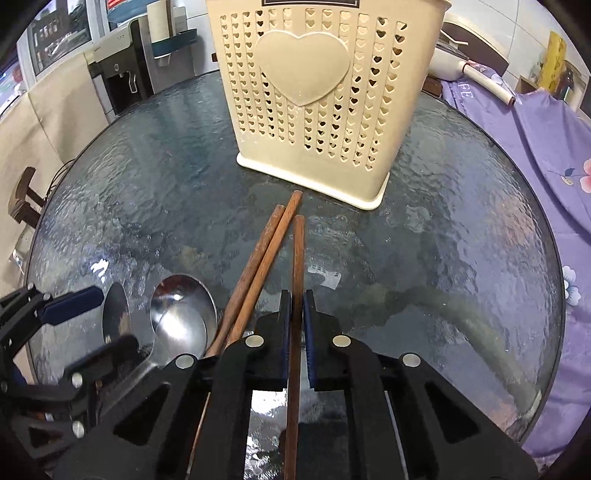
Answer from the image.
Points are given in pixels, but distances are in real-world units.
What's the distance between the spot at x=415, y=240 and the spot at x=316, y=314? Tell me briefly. Estimated: 107mm.
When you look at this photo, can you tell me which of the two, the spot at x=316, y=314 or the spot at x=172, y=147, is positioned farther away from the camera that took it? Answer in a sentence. The spot at x=172, y=147 is the farther one.
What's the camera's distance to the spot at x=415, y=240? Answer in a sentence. It's roughly 157mm from the lens.
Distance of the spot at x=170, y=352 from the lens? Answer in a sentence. The camera is 106mm from the spot at x=170, y=352.
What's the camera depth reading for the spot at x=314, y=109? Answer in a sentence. It's about 122mm away.
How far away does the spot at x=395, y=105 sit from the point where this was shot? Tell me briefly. Depth: 96mm.
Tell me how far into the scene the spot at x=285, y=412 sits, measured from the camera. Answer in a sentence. I'd say 97mm.
